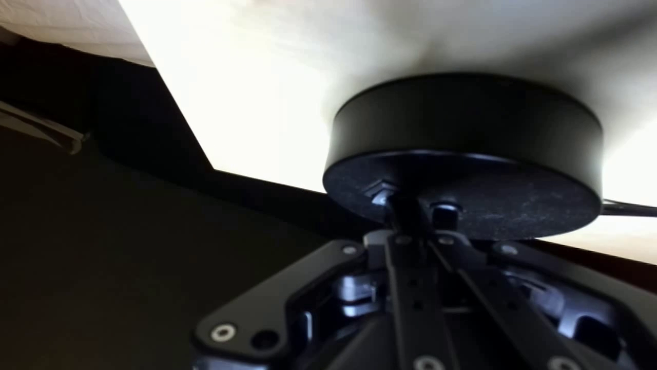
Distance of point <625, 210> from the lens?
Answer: 20.3 cm
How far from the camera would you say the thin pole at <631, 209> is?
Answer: 20.1 cm
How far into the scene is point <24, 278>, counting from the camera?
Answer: 176.4 cm
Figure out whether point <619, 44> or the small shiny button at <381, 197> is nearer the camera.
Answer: point <619, 44>
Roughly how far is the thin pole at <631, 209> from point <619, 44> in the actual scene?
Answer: 13.7 cm
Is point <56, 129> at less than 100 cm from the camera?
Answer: no
